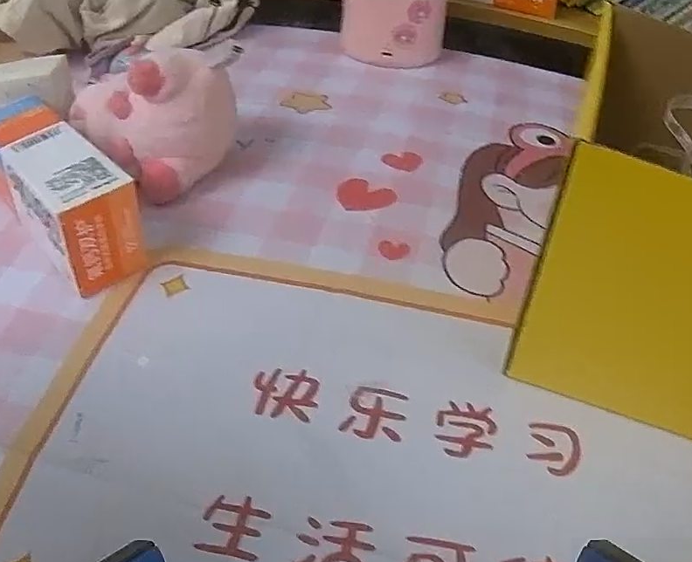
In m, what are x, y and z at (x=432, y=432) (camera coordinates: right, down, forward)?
(0.034, 0.059, 0.252)

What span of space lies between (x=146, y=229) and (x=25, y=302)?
0.076 meters

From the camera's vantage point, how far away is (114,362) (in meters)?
0.273

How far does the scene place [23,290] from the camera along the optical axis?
1.006 ft

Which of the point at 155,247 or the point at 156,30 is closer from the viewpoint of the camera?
the point at 155,247

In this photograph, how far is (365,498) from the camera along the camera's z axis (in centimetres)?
22.9

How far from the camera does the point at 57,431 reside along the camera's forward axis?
9.62 inches

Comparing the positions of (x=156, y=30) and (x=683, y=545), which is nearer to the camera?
(x=683, y=545)

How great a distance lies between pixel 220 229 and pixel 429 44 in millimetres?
271

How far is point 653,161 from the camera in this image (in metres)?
0.382

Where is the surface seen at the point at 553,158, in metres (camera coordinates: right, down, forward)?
(0.138, -0.086, 0.423)

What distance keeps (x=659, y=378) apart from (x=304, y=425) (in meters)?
0.144

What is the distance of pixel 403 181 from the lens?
386mm

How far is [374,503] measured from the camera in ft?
0.745

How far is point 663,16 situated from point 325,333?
50.6cm

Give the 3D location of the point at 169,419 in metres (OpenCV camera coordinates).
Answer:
(-0.071, 0.054, 0.251)

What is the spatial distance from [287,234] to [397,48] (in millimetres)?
243

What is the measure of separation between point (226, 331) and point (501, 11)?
1.374 ft

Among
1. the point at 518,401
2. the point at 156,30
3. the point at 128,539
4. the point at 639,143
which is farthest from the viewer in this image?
the point at 156,30

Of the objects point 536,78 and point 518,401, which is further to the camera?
point 536,78

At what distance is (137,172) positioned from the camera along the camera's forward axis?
0.352 m

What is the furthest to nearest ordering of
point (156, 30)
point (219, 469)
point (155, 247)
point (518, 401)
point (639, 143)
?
point (156, 30) > point (639, 143) > point (155, 247) > point (518, 401) > point (219, 469)

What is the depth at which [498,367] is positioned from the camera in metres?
0.279
